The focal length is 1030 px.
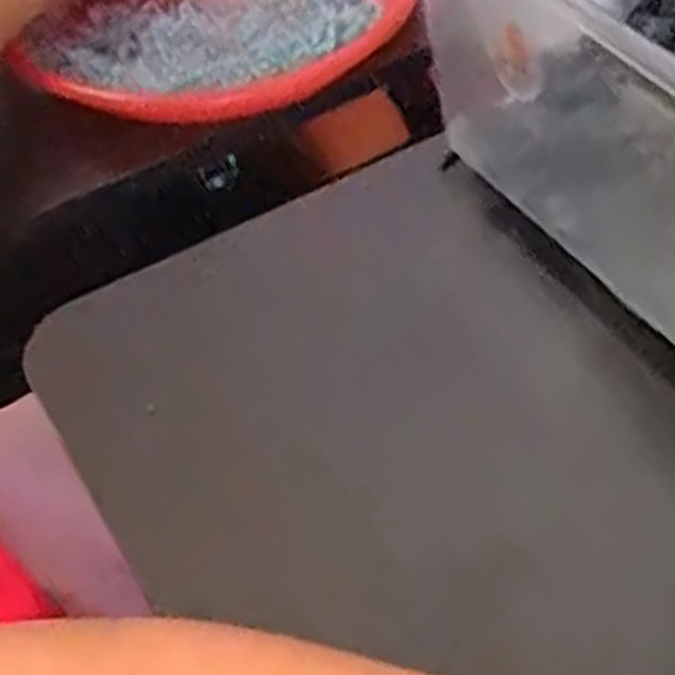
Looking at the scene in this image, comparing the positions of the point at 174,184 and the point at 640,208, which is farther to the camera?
the point at 174,184

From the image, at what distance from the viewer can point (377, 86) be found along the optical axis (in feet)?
1.863

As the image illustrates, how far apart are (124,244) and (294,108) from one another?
12.1cm

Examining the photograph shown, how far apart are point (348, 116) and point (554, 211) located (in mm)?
170

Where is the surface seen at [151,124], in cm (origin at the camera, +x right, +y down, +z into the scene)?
(-9.6, -11.0, 53.3)

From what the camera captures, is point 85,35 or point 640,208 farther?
point 85,35

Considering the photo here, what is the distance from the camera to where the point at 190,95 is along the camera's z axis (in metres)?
0.522

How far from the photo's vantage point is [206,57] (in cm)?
56.1

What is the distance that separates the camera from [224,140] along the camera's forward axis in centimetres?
54.8

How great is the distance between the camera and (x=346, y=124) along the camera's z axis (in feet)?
1.893

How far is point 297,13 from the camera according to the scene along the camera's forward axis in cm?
57.9

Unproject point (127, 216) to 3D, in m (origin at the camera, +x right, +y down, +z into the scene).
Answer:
(-0.113, -0.065, 0.560)

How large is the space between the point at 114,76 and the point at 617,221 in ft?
0.919

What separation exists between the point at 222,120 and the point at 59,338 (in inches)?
6.20

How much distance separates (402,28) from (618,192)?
176 mm

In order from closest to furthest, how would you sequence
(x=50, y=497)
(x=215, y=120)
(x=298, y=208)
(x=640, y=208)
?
(x=640, y=208) < (x=298, y=208) < (x=215, y=120) < (x=50, y=497)

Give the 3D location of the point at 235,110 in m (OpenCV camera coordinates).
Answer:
(-0.053, -0.119, 0.536)

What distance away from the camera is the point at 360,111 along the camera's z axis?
575 millimetres

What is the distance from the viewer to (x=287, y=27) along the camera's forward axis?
573mm

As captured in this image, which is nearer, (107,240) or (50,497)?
(107,240)

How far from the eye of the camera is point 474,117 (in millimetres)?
488

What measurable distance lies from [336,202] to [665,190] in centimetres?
14.9

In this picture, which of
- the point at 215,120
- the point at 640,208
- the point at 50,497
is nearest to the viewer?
the point at 640,208
